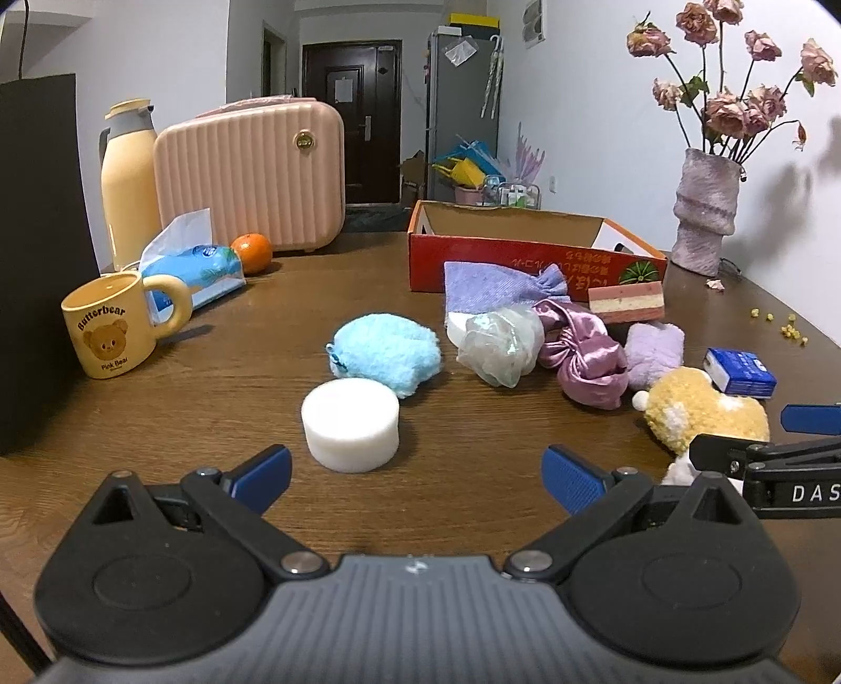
1. Is the blue fluffy puff the wrong answer to 'which is more to the left in this image, the blue fluffy puff or the yellow mug?'
Return JSON.
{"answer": "yes"}
2. If a curtain were drawn across the photo starting from the right edge, would the yellow-white plush toy be hidden before the centre is? Return JSON.
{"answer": "yes"}
3. If this photo were rotated 90 degrees counterclockwise, would the yellow-white plush toy end up above or below the white round sponge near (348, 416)? Return JSON.
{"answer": "above"}
4. If the yellow mug were pushed straight toward the white round sponge, which way would it move from the camera's view, right or left? Return JSON.
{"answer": "right"}
